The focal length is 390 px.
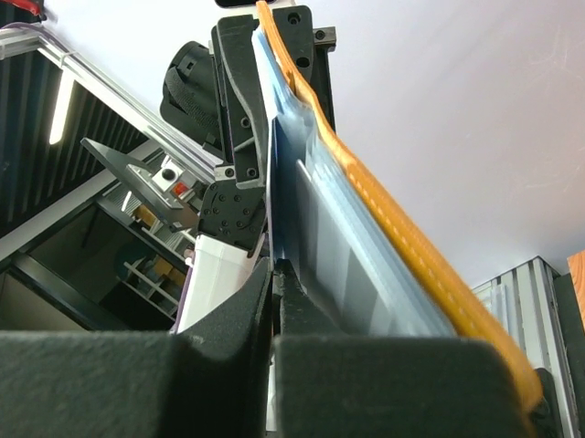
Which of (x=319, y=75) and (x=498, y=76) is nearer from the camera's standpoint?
(x=319, y=75)

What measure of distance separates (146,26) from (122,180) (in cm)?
26.0

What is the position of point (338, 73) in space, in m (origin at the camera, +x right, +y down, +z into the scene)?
(0.069, -0.218, 0.587)

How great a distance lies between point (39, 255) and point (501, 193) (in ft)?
14.885

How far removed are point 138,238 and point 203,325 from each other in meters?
5.079

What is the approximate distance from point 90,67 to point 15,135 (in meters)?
2.996

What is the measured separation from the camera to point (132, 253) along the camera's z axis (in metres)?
4.791

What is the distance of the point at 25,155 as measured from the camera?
334.1cm

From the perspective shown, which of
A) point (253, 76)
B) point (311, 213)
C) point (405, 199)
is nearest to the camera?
point (311, 213)

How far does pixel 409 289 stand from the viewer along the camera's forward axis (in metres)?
0.074

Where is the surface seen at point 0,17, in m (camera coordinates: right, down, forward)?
(-1.691, -1.168, 2.248)

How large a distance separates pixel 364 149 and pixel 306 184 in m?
0.551

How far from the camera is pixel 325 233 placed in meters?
0.103

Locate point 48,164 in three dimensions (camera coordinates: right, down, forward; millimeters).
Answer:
(-2304, -515, 3689)

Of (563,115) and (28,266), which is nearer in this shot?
(563,115)

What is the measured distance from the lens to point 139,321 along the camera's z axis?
4.486 m

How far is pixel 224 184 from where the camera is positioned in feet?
1.079

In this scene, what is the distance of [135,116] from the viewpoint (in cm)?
74.2

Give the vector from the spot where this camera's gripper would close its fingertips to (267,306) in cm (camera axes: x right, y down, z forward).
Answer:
(-0.1, 0.4, -4.8)

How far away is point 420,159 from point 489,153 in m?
0.097

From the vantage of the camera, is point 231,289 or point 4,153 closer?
point 231,289

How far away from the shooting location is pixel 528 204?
0.592 metres

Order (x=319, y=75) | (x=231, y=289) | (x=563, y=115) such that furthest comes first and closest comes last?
(x=563, y=115) > (x=231, y=289) > (x=319, y=75)

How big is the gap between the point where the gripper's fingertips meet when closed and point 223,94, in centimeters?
14.4

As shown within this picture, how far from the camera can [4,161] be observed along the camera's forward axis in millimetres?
3164

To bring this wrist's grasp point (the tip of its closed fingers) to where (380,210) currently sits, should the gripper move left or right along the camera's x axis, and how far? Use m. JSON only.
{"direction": "right", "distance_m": 0.024}

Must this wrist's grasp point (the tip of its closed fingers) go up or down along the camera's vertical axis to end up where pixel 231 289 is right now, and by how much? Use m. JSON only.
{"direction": "down", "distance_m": 0.048}
